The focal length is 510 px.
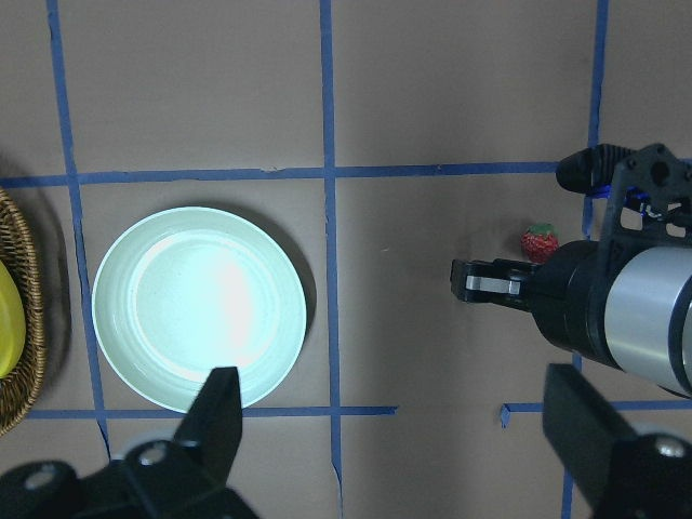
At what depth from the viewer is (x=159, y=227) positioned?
18.04 inches

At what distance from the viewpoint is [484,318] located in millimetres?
486

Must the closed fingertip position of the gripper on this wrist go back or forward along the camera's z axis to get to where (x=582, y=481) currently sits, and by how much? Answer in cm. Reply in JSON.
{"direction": "back", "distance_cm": 3.7}

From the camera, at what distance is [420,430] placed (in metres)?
0.510

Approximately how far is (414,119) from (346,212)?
0.103 meters

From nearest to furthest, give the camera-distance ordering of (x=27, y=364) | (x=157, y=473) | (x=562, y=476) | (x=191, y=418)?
(x=157, y=473), (x=191, y=418), (x=27, y=364), (x=562, y=476)

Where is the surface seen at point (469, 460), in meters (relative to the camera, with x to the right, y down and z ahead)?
(0.117, 0.207, 0.516)

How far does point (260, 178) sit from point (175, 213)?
0.081 metres

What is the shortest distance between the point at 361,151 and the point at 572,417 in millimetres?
359

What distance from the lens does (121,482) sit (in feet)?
0.314

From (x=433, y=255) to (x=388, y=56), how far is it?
182 millimetres

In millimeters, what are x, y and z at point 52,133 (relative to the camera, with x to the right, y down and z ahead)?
(-273, -112, 456)

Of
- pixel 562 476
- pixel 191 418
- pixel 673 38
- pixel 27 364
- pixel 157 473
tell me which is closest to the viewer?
pixel 157 473

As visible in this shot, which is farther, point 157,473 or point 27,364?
point 27,364

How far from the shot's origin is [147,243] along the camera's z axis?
1.521ft

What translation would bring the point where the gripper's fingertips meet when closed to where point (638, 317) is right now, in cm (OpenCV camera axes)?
(12.6, -1.0, 8.5)

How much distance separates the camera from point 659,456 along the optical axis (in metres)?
0.099

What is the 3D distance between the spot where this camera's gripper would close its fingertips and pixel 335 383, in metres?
0.353

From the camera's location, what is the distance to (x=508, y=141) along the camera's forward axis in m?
0.454

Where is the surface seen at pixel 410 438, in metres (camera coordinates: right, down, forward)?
(0.056, 0.183, 0.511)

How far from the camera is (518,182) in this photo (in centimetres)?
46.0

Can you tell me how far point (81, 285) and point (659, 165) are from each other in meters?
0.482

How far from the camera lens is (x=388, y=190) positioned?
0.463m

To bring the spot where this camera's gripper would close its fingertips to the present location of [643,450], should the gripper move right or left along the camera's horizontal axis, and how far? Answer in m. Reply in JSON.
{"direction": "right", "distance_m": 0.048}

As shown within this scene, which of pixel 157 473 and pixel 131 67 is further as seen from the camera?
pixel 131 67

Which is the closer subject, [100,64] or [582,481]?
[582,481]

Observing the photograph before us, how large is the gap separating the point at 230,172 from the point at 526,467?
41.5 cm
